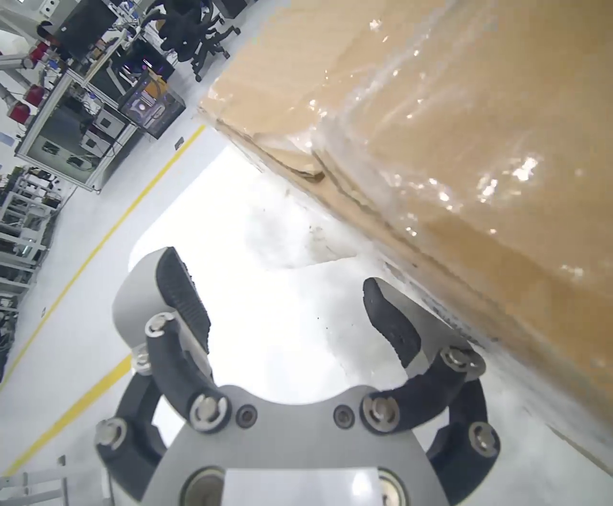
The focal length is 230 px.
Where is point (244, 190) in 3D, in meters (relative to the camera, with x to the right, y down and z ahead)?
(-0.084, -0.102, 0.358)

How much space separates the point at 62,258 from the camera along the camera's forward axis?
2.733 metres

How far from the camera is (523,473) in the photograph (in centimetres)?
12.4

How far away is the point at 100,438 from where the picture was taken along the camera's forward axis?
0.215 feet

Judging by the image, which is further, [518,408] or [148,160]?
[148,160]

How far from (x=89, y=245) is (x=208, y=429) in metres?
3.197

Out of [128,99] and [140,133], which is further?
[140,133]

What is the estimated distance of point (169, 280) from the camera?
3.86 inches

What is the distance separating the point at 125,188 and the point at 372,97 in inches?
118.74

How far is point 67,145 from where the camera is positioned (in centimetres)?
239.8

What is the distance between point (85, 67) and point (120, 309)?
11.271ft

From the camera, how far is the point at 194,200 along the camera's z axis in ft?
1.390

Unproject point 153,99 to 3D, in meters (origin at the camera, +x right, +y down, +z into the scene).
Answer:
(-1.430, -1.531, 2.136)

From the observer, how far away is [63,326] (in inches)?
80.73

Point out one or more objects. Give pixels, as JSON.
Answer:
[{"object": "taped box wall", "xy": [431, 120]}]

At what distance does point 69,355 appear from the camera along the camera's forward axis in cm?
179.1

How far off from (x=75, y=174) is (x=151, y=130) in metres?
1.233

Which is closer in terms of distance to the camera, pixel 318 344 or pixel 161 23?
pixel 318 344
